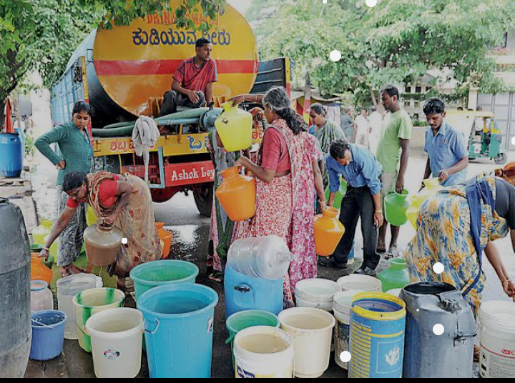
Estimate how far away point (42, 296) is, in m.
3.027
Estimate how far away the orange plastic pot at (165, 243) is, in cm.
424.6
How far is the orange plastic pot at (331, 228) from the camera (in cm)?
366.0
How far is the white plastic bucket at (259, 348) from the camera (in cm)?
222.7
